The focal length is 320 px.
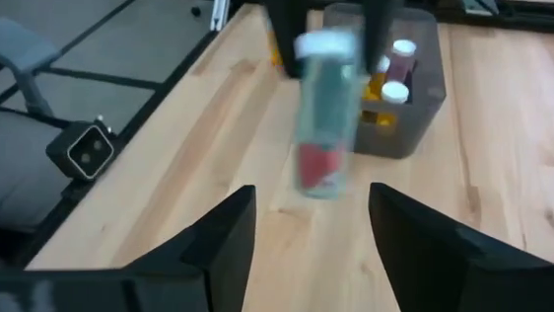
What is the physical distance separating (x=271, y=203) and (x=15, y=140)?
62.6cm

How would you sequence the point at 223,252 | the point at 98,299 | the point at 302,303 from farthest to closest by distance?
the point at 302,303 > the point at 223,252 > the point at 98,299

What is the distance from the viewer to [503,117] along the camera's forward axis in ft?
1.227

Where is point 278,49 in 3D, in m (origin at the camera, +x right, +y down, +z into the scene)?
(0.001, -0.036, 0.108)

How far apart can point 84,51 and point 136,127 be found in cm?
221.3

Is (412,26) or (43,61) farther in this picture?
(43,61)

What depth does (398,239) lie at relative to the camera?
0.279 feet

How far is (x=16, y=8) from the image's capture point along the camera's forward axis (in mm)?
2674

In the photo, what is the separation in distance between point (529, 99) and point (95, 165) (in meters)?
0.522

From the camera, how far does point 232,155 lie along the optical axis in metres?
0.359

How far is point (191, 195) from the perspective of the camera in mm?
327

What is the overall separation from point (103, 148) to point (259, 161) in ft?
0.543

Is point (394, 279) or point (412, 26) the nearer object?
point (394, 279)

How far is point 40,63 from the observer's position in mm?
758

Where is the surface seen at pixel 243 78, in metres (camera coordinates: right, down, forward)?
(-0.046, -0.110, 0.452)

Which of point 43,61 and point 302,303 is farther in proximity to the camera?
point 43,61

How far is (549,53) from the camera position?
0.455m

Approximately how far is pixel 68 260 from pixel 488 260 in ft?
1.075

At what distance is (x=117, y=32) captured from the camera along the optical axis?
2.340 metres

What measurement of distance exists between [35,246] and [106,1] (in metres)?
3.024

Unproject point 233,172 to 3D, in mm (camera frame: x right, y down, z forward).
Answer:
(-46, 17, 344)

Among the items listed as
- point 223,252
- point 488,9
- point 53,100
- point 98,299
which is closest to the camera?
point 98,299

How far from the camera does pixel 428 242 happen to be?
71 millimetres
